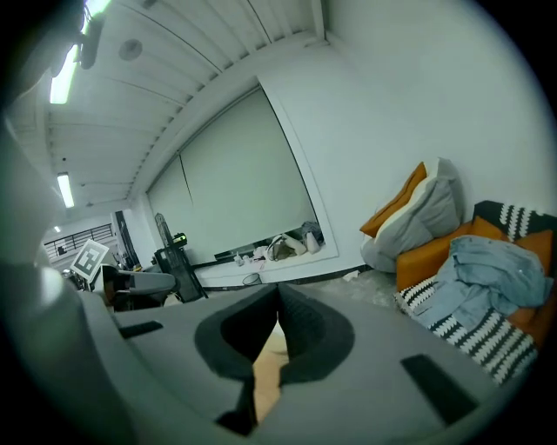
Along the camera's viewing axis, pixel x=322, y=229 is 1.268 metres out.
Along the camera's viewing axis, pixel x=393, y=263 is 0.586 metres out.
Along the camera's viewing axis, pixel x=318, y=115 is 1.030 metres out.
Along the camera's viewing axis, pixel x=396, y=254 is 0.539 metres out.
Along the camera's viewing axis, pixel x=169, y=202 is 2.174 metres out.
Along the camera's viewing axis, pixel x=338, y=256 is 1.277 metres out.
